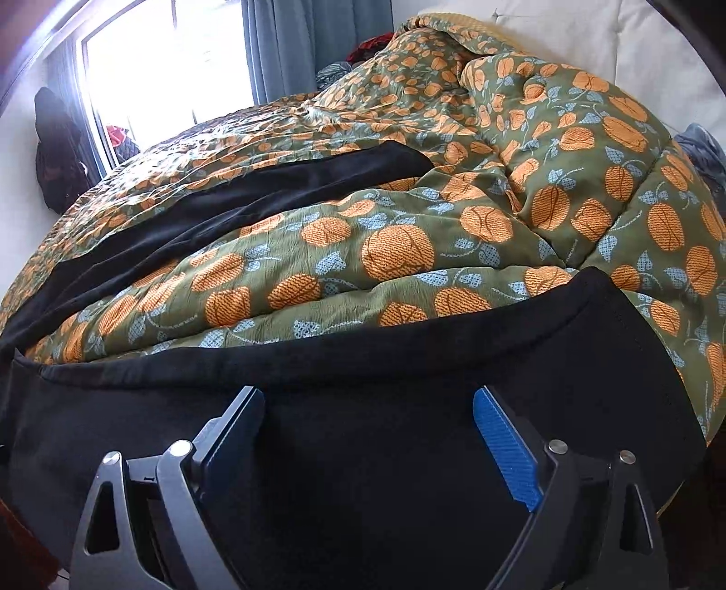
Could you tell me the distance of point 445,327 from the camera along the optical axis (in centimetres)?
13.0

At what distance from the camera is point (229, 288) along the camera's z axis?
6.73 inches

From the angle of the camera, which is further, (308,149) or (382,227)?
(308,149)

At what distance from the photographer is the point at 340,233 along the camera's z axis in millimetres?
198

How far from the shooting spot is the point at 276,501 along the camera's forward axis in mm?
91

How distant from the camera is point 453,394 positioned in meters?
0.114

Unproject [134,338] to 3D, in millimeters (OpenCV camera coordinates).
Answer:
(-178, 19, 158)

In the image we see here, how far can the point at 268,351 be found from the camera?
0.434ft

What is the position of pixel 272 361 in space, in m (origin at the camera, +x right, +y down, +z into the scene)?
(-0.046, 0.024, 0.129)

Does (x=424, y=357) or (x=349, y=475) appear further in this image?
(x=424, y=357)

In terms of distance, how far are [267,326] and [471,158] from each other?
323mm

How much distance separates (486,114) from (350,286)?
427 millimetres

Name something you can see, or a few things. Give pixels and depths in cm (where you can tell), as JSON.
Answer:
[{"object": "pants", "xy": [363, 454], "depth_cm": 10.1}, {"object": "cream headboard", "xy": [566, 36]}, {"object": "quilt", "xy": [453, 226], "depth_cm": 19.1}, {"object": "grey-blue curtain", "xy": [313, 41]}]

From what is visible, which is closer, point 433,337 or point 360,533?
point 360,533

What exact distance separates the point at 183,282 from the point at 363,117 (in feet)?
1.907

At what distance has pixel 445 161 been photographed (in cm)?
31.1

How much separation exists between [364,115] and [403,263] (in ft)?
1.946

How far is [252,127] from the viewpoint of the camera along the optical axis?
672 millimetres
